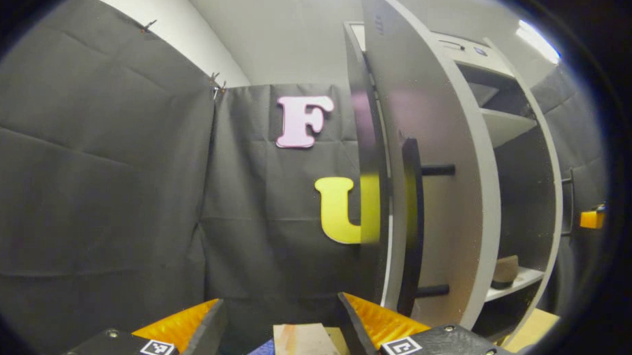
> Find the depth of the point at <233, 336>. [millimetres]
717 millimetres
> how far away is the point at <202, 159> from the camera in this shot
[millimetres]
982 millimetres
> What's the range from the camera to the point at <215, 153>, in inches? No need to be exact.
41 inches
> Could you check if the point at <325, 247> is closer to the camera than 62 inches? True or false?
true
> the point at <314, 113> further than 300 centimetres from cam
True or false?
false
